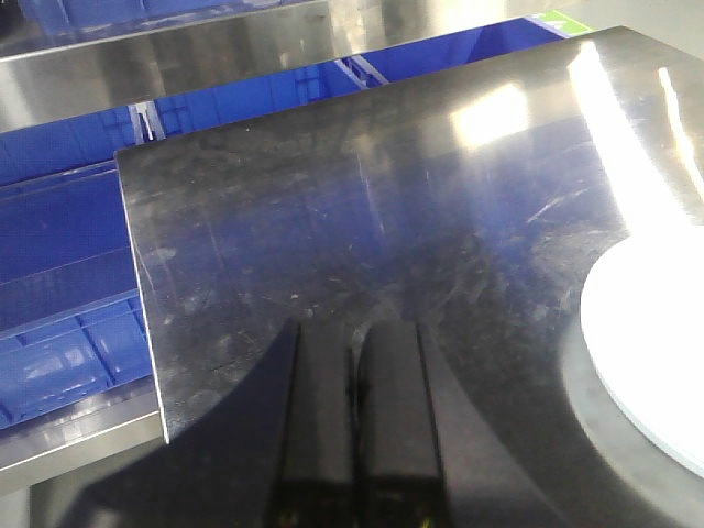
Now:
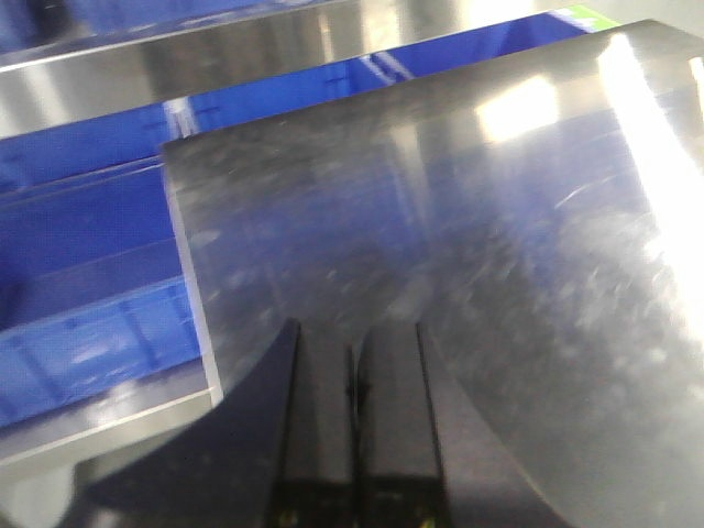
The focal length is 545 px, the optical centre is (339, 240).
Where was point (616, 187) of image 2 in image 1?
[589, 201]
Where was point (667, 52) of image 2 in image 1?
[638, 60]
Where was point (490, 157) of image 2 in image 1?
[462, 168]
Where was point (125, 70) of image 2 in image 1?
[78, 73]
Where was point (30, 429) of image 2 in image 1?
out of view
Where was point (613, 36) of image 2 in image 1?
[584, 43]
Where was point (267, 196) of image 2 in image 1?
[230, 209]
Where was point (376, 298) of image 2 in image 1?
[344, 321]
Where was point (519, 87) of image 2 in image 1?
[491, 95]
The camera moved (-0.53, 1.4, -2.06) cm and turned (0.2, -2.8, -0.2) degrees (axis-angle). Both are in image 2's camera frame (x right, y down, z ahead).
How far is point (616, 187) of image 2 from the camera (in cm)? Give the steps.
Match in image 1: (589, 201)
Lens distortion: small
With the camera's turn undone = (589, 201) rotated by (-0.2, 2.8, 0.2) degrees = (622, 203)
Shift in y = 203 - 187 = 16 px
Pixels from centre = 203 - 240 = -37 px
Depth = (focal length · move down - pixels from centre · move ahead) / shift = (545 · 1.4 - (-37) · (-2.06)) / 16 = (763 - 76.22) / 16 = 686.78 / 16 = 42.9 cm
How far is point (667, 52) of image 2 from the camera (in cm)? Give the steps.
Match in image 1: (638, 60)
Lens distortion: small
With the camera's turn undone = (638, 60) rotated by (-0.2, 2.8, 0.2) degrees = (674, 58)
Shift in x = 674 - 667 = 7 px, too small to triangulate
Estimated depth ≈ 58.6 cm
